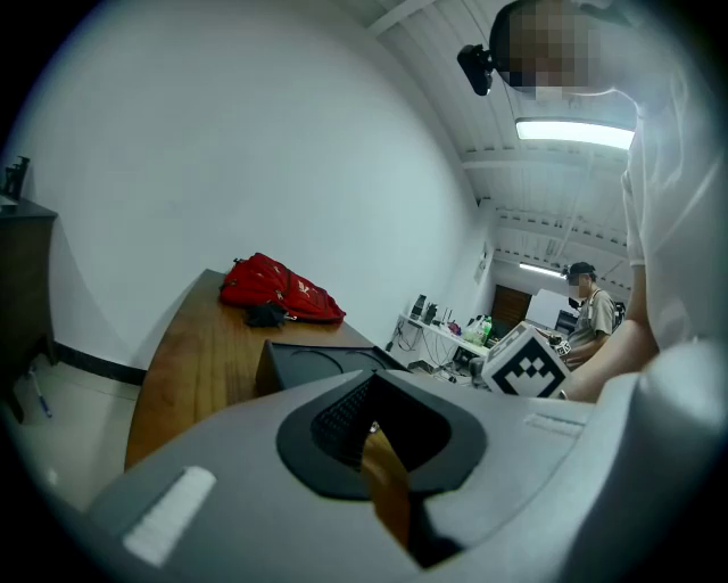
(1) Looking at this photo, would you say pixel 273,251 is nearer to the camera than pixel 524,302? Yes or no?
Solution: yes
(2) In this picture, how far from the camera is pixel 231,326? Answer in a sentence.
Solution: Along the camera's viewing axis, pixel 231,326 is 0.34 m out.
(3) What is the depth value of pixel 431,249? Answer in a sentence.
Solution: Pixel 431,249 lies at roughly 1.72 m from the camera.
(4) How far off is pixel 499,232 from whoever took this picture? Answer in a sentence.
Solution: From where the picture was taken, pixel 499,232 is about 3.01 m away.
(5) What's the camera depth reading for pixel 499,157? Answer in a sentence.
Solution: The camera sees pixel 499,157 at a depth of 1.34 m.
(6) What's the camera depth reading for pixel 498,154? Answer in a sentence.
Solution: The depth of pixel 498,154 is 1.35 m.
